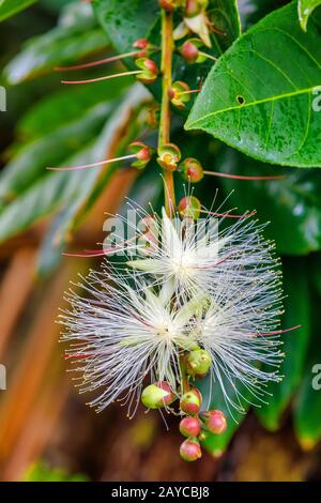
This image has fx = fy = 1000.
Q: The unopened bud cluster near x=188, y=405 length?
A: 1.6 inches or so.
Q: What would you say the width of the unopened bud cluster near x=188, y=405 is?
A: About 1.1 inches across.
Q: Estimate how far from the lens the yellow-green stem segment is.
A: Roughly 16.8 inches.
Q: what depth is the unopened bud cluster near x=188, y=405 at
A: That's 15.0 inches.
